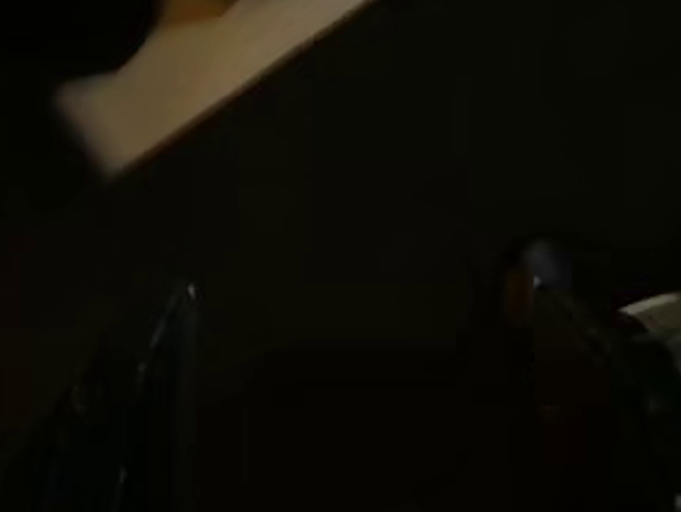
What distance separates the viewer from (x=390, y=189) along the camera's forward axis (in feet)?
2.008

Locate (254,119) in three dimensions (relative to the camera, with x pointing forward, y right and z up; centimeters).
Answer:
(61.5, -5.4, 8.6)

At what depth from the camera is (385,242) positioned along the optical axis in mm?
614

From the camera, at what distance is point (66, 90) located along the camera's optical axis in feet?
2.038

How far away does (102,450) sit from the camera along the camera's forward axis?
7.8 centimetres

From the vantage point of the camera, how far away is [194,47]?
615 millimetres

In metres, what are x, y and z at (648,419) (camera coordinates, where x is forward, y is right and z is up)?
(0.082, 0.025, -0.013)

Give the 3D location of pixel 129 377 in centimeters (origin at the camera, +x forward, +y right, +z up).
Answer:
(8.6, -1.8, -1.1)

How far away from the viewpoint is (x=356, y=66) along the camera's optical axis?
60.6 cm

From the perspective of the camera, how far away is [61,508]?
7.3cm

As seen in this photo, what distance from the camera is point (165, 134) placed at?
2.033 ft

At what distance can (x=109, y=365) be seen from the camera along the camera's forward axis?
3.48 inches
